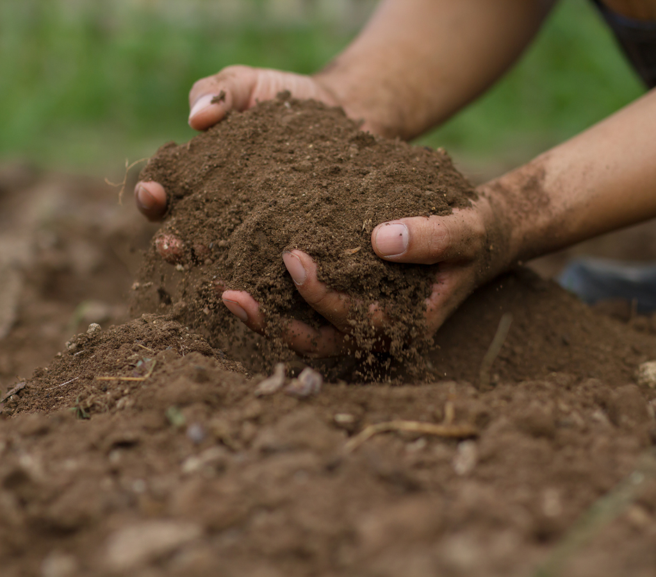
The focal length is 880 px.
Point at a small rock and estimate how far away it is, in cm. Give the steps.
Position in the image: (147, 543)
Edge pixels: (106, 556), (198, 526)
Size in pixels = √((198 − 106)² + (556 − 526)²) = 97 px
Physical size ≈ 4.2 cm
Distance from the camera = focal length × physical size / size in pixels = 880 × 4.2 / 97 = 38.1 cm
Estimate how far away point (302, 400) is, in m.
0.46
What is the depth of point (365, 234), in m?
0.54
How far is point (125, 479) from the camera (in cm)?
41.3
